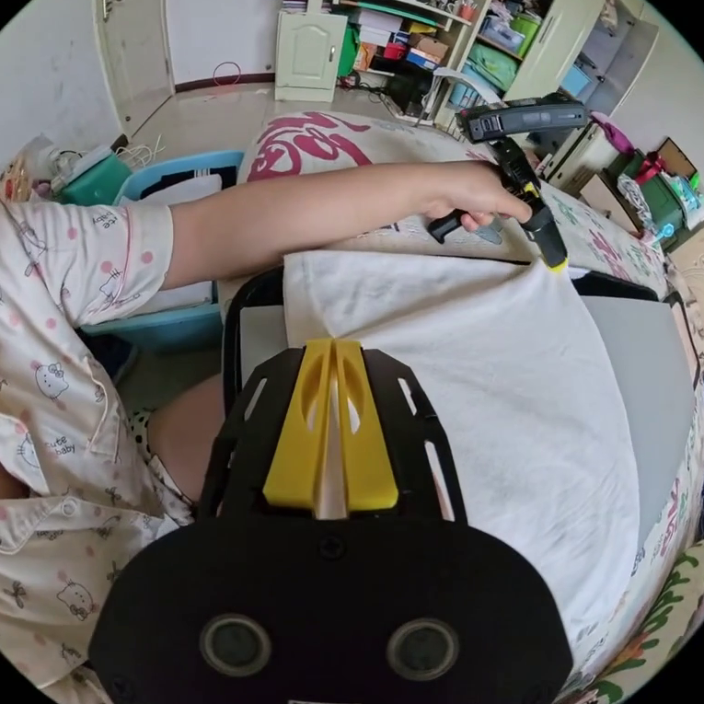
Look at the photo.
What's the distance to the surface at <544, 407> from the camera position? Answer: about 20.7 centimeters
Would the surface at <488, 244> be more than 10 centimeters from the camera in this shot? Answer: yes
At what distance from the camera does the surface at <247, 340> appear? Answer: about 18.0 centimeters
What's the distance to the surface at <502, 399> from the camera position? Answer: about 19.9 centimeters
